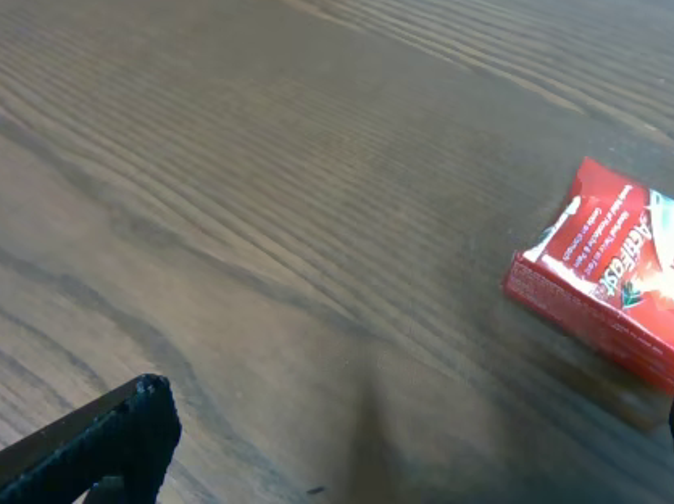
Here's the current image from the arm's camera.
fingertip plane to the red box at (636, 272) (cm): 10
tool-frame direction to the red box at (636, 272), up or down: down
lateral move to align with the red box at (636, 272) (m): right by 0.09
